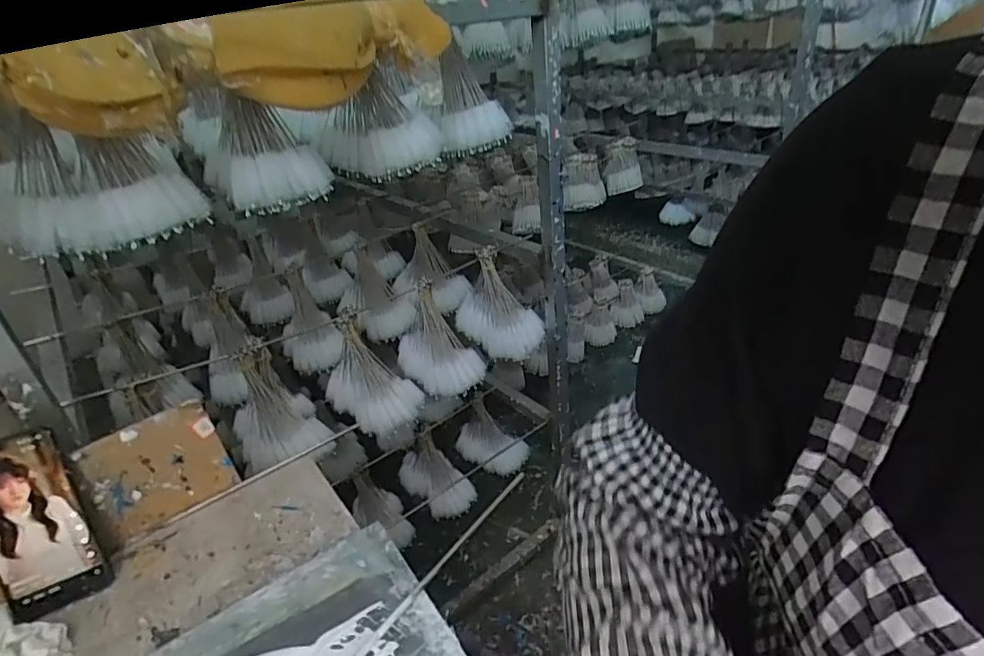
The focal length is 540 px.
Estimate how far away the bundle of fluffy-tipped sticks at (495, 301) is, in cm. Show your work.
Endpoints: (476, 252), (540, 346)
Physical size ≈ 22.3 cm
Size in pixels = √((540 − 476)² + (346 − 252)²) = 114 px
Depth = focal length × physical size ÷ size in pixels = 540 × 22.3 ÷ 114 = 105.6 cm
